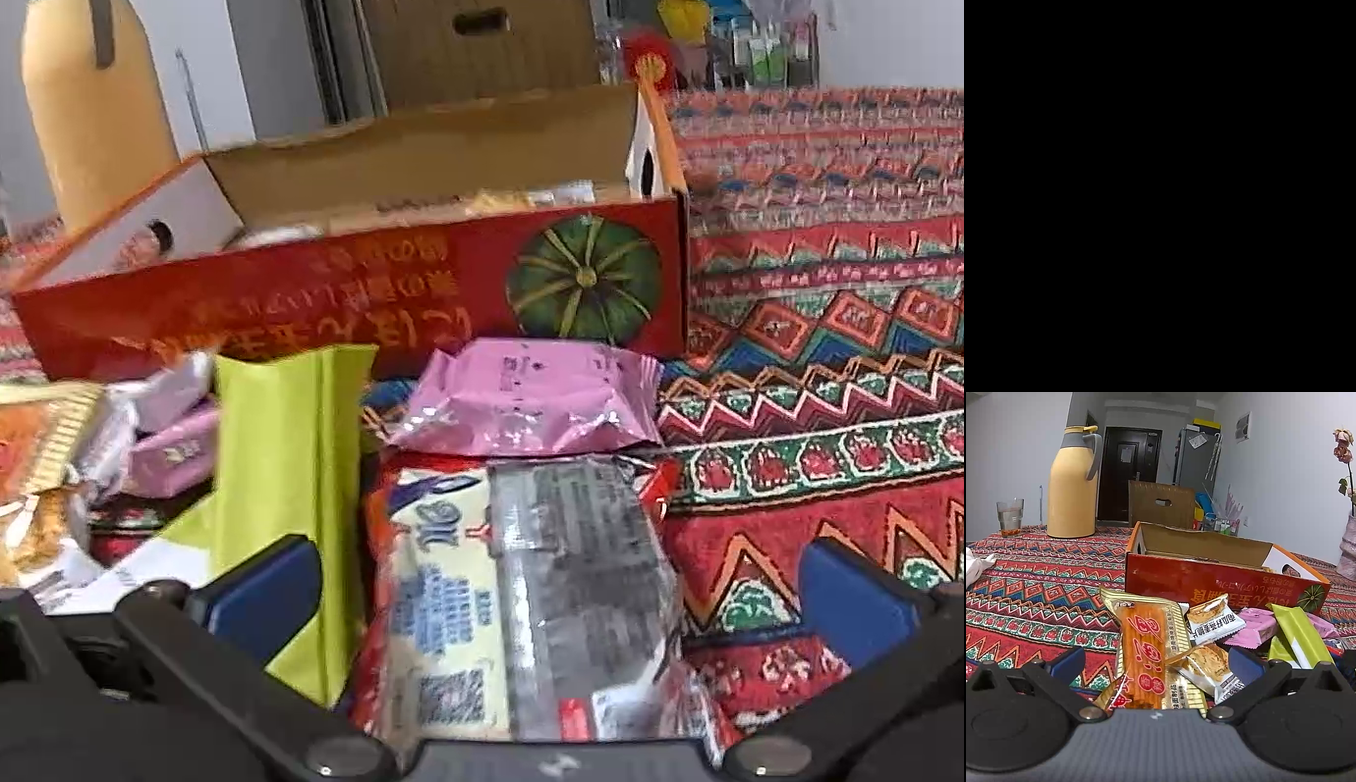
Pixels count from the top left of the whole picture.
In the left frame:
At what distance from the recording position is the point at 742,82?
5.940ft

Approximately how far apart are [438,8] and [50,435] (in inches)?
41.97

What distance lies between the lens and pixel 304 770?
5.6 centimetres

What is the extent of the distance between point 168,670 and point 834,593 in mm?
98

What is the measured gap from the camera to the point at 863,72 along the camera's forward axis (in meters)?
1.44

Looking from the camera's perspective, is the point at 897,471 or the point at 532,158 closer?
the point at 897,471

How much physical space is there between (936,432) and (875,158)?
323 mm

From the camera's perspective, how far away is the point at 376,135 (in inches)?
18.56

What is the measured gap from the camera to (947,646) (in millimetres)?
67

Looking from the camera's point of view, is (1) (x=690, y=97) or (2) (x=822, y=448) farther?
(1) (x=690, y=97)

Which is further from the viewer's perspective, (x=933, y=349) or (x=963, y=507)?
(x=933, y=349)

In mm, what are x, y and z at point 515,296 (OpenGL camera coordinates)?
(13, 36, -275)

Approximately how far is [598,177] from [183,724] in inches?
17.78

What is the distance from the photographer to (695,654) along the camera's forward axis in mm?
171

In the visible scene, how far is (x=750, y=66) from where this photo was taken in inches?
68.89

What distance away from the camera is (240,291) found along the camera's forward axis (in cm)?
29.0

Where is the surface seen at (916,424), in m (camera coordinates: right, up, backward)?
(0.150, -0.013, -0.222)
